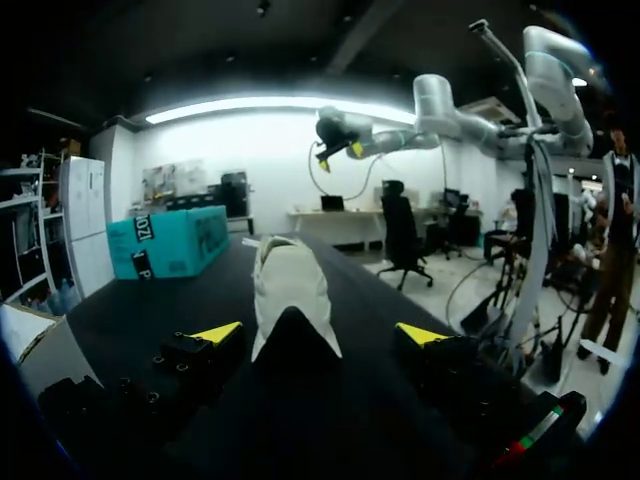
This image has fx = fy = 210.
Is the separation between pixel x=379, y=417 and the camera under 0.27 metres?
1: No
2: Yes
2
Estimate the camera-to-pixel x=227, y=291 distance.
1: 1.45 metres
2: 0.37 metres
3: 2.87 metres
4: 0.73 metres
2
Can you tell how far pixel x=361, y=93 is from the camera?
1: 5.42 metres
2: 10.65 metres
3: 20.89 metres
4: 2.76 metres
4
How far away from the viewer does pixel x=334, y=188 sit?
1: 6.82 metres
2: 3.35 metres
2
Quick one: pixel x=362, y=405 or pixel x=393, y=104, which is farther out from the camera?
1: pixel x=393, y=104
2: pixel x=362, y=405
1
